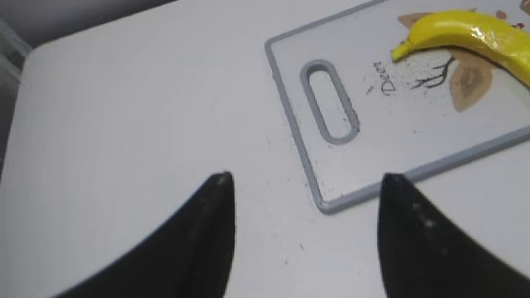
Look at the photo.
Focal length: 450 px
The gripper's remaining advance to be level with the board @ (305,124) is 32.3 cm.
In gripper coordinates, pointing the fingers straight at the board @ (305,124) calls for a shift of 0.6 cm right and 12.9 cm down.
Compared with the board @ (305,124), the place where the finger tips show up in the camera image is lower.
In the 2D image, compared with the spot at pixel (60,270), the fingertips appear higher.
